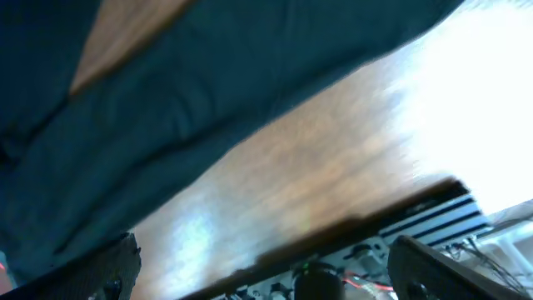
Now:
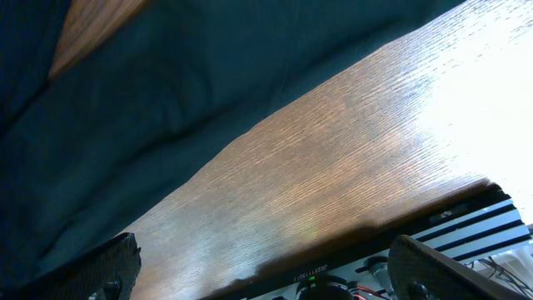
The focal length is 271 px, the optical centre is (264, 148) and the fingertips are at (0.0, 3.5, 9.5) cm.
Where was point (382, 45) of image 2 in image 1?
[361, 68]
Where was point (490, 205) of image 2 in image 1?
[455, 198]
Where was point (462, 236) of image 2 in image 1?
[433, 225]
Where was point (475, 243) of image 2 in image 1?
[444, 231]
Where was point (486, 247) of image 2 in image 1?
[453, 234]
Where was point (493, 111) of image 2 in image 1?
[454, 121]
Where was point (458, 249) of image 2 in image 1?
[430, 236]
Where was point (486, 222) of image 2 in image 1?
[452, 212]
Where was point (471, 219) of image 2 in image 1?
[440, 211]
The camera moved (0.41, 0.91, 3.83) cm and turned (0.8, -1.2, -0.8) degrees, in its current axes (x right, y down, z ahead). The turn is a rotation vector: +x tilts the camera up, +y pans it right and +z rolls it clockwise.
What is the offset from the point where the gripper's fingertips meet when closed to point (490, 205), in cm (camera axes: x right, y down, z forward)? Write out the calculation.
Match in image 1: (455, 198)
Lens distortion: small
Without the rotation = (455, 198) rotated by (-0.8, 1.2, 0.8) degrees = (463, 205)
Disparity in x = 463 - 490 = -27 px
Pixels from centre = 463 - 264 = 199 px
Depth = (focal length × move right - pixels from centre × move ahead) / disparity = (271 × 0.41 - 199 × 3.83) / (-27) = (111.11 - 762.17) / (-27) = -651.06 / (-27) = 24.1 cm
Right of the camera ≈ 20.4 cm
Down from the camera ≈ 5.1 cm
From the fingertips = (right, down, depth) - fingertips = (20.4, 5.1, 24.1) - (0.0, 3.5, 9.5) = (20.4, 1.6, 14.6) cm
Between the fingers? no
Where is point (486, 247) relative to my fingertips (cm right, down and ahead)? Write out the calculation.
Match in image 1: (453, 234)
Lens distortion: small
Without the rotation = (453, 234) rotated by (-0.8, 1.2, 0.8) degrees = (461, 242)
Disparity in x = 461 - 486 = -25 px
Pixels from centre = 461 - 264 = 197 px
Depth = (focal length × move right - pixels from centre × move ahead) / disparity = (271 × 0.41 - 197 × 3.83) / (-25) = (111.11 - 754.51) / (-25) = -643.4 / (-25) = 25.7 cm
Right of the camera ≈ 21.4 cm
Down from the camera ≈ 9.5 cm
From the fingertips = (right, down, depth) - fingertips = (21.4, 9.5, 25.7) - (0.0, 3.5, 9.5) = (21.4, 6.0, 16.2) cm
Between the fingers? no
